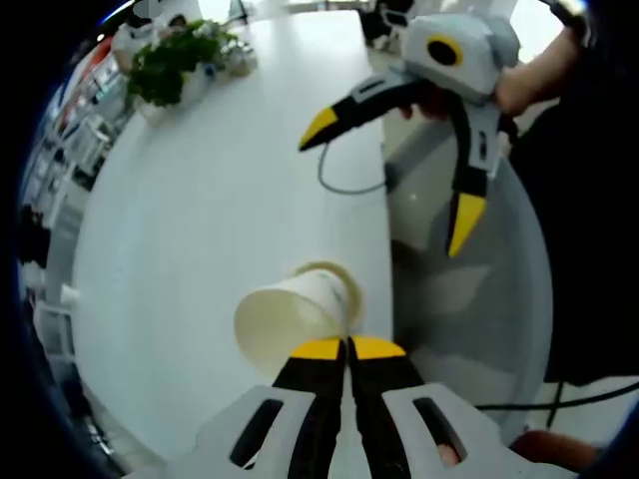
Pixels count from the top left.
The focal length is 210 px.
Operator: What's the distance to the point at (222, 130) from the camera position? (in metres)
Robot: The depth is 0.380 metres.
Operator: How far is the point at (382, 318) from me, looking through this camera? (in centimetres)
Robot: Roughly 27.0 centimetres from the viewpoint.
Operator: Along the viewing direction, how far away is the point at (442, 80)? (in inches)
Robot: Somewhere near 4.4 inches.
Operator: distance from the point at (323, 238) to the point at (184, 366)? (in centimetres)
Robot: 33.0 centimetres or so.
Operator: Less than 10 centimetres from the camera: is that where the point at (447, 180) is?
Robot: nope
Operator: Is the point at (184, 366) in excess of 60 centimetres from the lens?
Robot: nope
